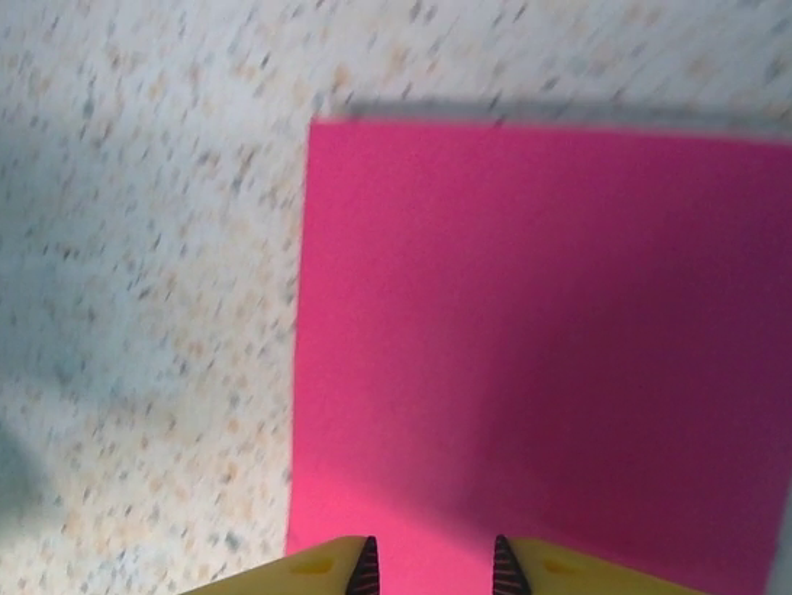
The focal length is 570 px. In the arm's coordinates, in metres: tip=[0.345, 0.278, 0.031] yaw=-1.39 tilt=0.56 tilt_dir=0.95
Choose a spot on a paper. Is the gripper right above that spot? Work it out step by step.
Paper: at (563, 327)
Going straight down, the gripper lands at: (479, 520)
Gap right in the image ≈ 0.016 m
Gap up in the image ≈ 0.039 m
Image right, in the arm's axes = (cos(yaw), sin(yaw)) = (cos(-1.39), sin(-1.39)) = (0.180, -0.984)
Image up, in the arm's axes = (-sin(yaw), cos(yaw)) = (0.984, 0.180)
Move = gap right × image right + gap up × image up = 0.016 × (0.180, -0.984) + 0.039 × (0.984, 0.180) = (0.041, -0.009) m
New position = tip + move = (0.345, 0.278) + (0.041, -0.009) = (0.386, 0.269) m
Length of the move = √(0.041² + (-0.009)²) = 0.042 m
Lined up (within 0.02 m)? 0.042 ≥ 0.02, so no
